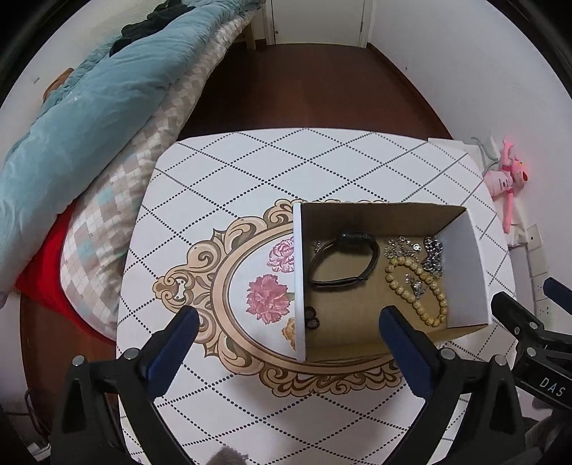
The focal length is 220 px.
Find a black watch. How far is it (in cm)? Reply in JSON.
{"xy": [346, 241], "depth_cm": 20.3}
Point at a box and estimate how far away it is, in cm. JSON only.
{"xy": [348, 312], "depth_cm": 20.4}
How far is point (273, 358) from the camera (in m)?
0.19
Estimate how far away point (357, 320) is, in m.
0.20
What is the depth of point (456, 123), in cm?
71.5
